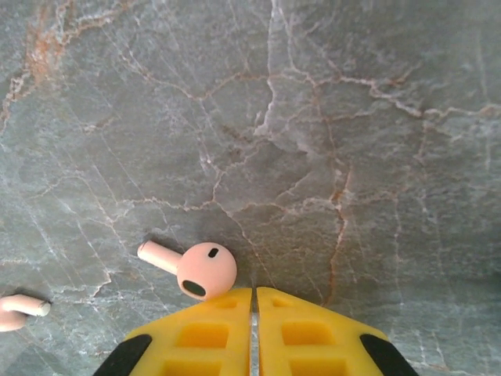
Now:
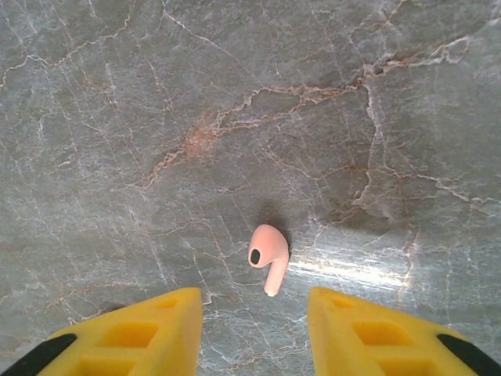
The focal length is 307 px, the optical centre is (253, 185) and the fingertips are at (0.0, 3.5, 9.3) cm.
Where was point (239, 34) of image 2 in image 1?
out of view
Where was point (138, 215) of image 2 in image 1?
[4, 172]
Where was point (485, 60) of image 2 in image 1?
out of view
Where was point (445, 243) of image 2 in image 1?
[389, 186]
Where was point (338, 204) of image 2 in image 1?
[236, 135]
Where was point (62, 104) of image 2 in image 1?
out of view
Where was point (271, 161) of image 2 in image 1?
[138, 77]
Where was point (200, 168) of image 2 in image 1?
[55, 97]
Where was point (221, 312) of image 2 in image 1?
[124, 293]
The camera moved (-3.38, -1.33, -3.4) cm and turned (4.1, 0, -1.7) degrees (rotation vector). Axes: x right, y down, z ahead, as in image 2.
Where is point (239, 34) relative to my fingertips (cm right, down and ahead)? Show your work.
Same point in image 1: out of view, so can't triangulate
Estimated depth: about 9.9 cm
Right of the camera = (x - centre x) * depth / focal length = (239 - 253) * 9.9 / 307 = -0.5 cm
Down from the camera = (y - centre y) * depth / focal length = (34 - 185) * 9.9 / 307 = -4.9 cm
Offset = (right, down, depth) - fingertips = (-0.5, -4.9, 9.9) - (0.0, 3.5, 9.3) = (-0.5, -8.4, 0.6) cm
Would closing now pinch that exact spot? no
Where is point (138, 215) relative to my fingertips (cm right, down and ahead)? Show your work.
Same point in image 1: (4, 172)
Lens distortion: small
Without the rotation = (4, 172) rotated by (-4.1, 0, 1.7) degrees = (4, 187)
Shift in x = 4 - 138 = -134 px
Pixels from centre = 4 - 253 = -249 px
Depth = (focal length * move right - pixels from centre * move ahead) / shift = (307 * (-3.38) - (-249) * (-3.4)) / (-134) = (-1037.66 - 846.6) / (-134) = -1884.26 / (-134) = 14.1 cm
Right of the camera = (x - centre x) * depth / focal length = (138 - 253) * 14.1 / 307 = -5.3 cm
Down from the camera = (y - centre y) * depth / focal length = (215 - 185) * 14.1 / 307 = 1.4 cm
Offset = (right, down, depth) - fingertips = (-5.3, 1.4, 14.1) - (0.0, 3.5, 9.3) = (-5.3, -2.1, 4.8) cm
Would closing now pinch that exact spot? no
